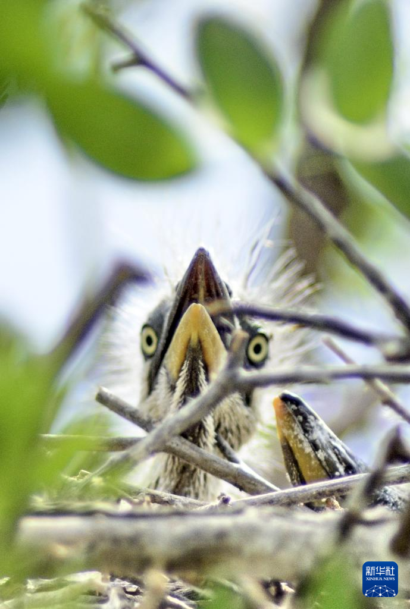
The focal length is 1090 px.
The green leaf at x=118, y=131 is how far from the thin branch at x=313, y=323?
About 8.3 centimeters.
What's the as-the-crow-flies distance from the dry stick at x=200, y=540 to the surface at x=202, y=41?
About 13.7 centimeters.
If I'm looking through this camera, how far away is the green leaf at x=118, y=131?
About 29.0 centimeters.
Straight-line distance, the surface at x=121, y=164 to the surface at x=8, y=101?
About 3.5 centimeters.
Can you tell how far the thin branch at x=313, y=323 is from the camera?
About 32.4 centimeters.
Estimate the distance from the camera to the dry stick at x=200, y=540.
About 30.3 centimeters.
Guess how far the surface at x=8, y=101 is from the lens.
About 29.1 centimeters.
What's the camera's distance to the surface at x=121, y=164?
About 29.0 centimeters.
